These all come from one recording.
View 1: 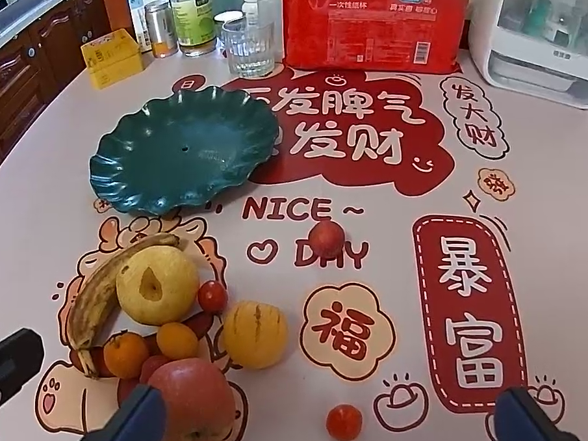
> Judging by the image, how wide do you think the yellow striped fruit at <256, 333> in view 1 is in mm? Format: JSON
{"estimate_mm": 50}
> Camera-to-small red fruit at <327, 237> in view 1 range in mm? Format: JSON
{"estimate_mm": 357}
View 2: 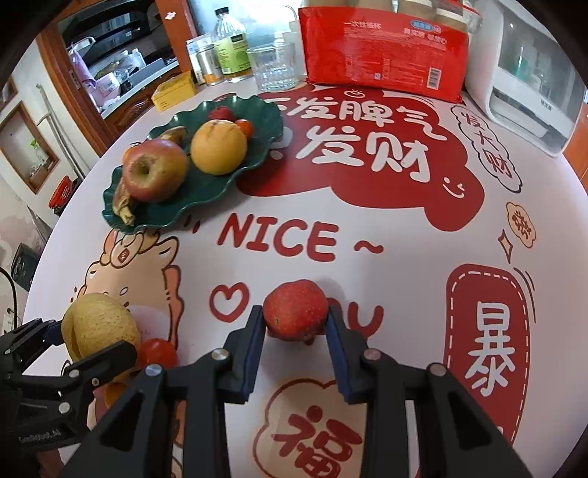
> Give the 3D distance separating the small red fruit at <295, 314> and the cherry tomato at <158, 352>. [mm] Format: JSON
{"estimate_mm": 96}
